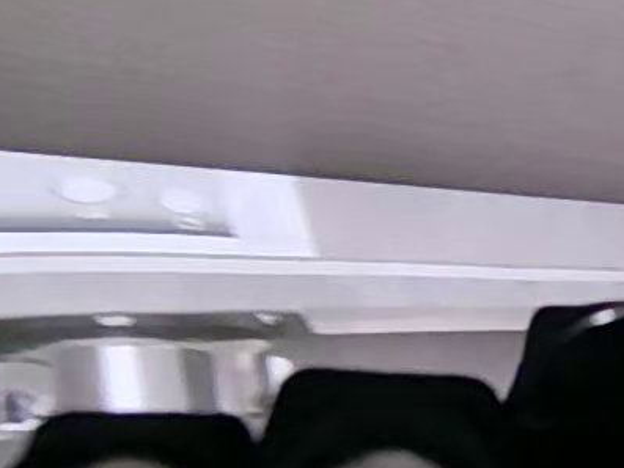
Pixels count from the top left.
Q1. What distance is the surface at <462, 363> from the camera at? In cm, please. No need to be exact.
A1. 46 centimetres.

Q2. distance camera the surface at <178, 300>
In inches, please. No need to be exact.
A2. 17 inches.

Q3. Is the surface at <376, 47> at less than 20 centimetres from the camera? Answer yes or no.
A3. No.

